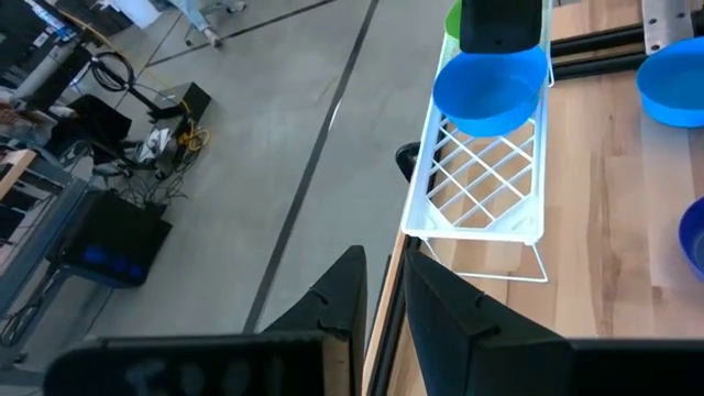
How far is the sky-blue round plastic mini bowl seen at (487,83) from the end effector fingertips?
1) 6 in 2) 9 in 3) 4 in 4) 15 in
4)
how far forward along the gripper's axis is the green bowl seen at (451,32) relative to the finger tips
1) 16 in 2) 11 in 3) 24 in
1)
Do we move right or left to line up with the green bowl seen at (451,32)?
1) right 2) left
1)
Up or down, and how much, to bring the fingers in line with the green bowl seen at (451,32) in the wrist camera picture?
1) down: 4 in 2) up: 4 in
2)
